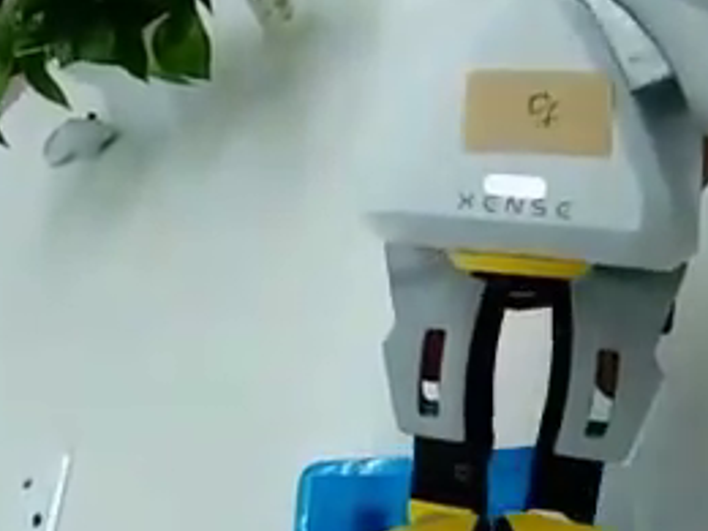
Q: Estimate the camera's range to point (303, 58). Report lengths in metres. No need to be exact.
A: It's about 0.65 m away.
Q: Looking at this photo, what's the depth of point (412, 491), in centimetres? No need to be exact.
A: It's about 17 cm away.
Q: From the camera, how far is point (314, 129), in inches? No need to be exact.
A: Approximately 21 in.
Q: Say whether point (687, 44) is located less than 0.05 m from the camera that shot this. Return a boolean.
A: false
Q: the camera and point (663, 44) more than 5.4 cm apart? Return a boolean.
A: true
